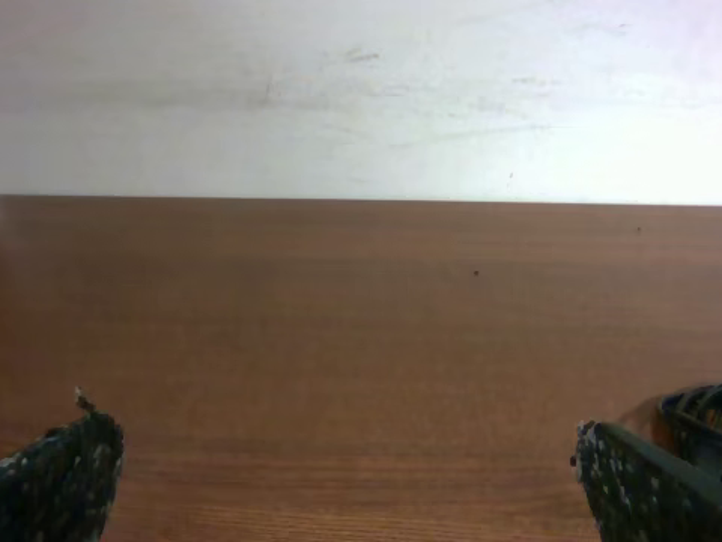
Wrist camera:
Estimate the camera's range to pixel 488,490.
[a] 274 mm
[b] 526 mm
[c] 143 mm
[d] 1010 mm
[a] 274 mm
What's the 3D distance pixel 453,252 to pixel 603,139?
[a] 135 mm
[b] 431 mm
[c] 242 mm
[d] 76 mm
[c] 242 mm
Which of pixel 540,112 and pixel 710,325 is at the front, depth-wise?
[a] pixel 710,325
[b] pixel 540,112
[a] pixel 710,325
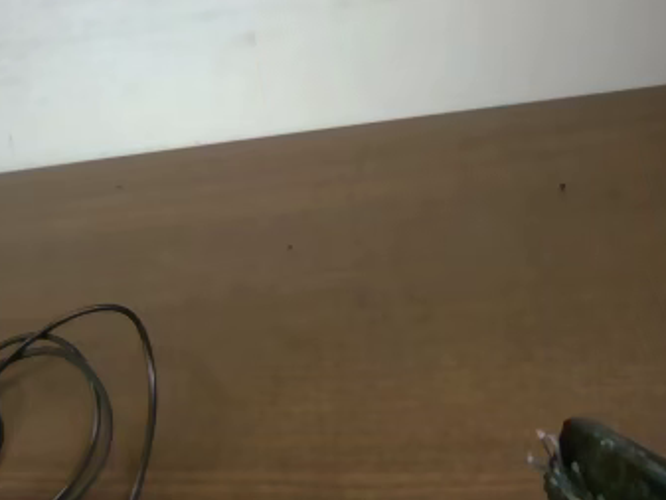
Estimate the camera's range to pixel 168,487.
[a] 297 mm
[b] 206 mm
[a] 297 mm
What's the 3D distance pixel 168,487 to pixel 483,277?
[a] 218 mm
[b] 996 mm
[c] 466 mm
[a] 218 mm
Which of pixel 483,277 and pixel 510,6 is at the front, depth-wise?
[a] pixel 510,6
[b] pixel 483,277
[b] pixel 483,277
